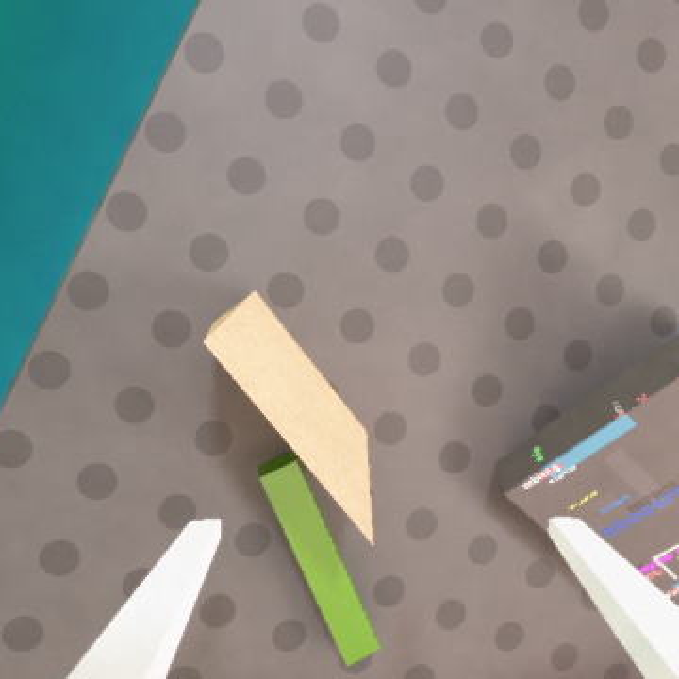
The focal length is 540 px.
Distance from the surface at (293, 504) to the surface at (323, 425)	5cm
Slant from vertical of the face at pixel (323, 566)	90°
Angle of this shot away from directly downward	12°
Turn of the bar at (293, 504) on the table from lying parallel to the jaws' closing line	68°
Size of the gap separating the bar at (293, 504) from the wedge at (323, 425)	1cm
